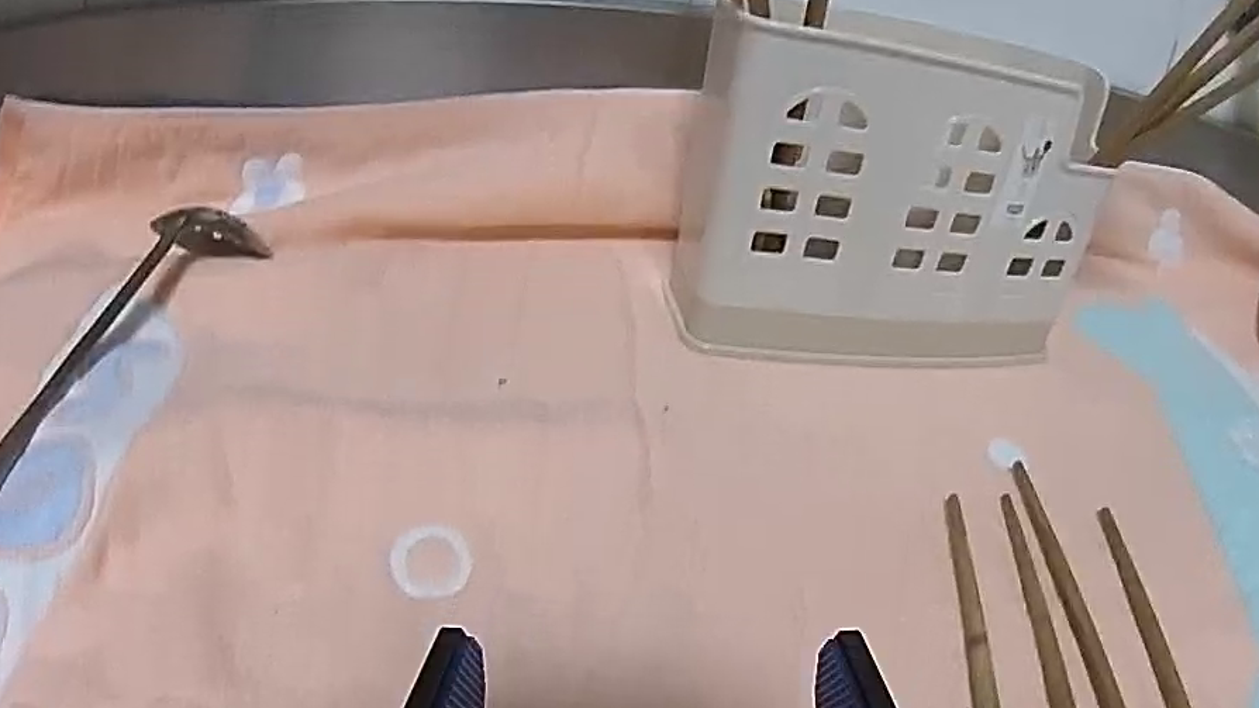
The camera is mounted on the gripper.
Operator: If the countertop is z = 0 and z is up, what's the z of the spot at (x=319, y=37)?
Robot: 3.6 inches
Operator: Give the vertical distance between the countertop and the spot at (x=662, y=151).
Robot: 1.8 inches
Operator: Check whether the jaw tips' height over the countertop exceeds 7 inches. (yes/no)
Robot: no
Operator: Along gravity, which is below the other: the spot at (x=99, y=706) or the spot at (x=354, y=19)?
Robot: the spot at (x=99, y=706)
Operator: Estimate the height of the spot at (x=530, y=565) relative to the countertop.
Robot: 0.0 inches
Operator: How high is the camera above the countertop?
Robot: 7.8 inches
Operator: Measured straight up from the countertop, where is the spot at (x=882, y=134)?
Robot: 4.1 inches
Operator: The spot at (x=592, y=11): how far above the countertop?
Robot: 4.2 inches
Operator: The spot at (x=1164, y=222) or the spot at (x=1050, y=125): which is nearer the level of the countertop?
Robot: the spot at (x=1164, y=222)
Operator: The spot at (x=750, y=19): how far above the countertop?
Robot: 5.5 inches
